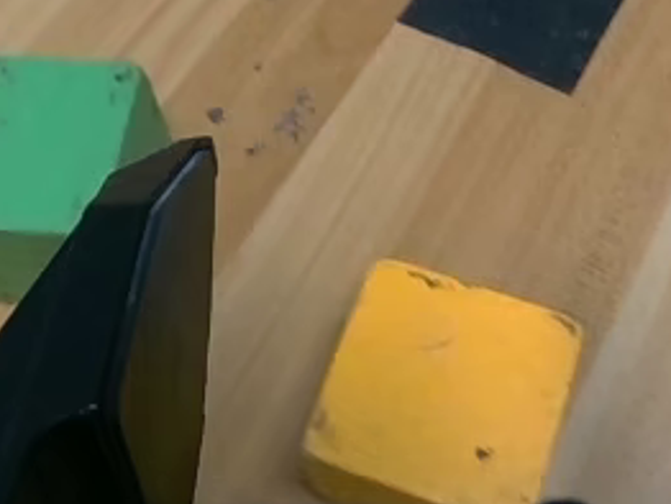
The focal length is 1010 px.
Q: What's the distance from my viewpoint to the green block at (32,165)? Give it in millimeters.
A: Around 196 millimeters.
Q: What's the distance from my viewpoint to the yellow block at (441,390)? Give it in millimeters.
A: Around 169 millimeters.
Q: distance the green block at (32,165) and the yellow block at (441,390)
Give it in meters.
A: Around 0.090 meters.
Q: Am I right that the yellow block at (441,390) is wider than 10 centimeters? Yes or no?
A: No.
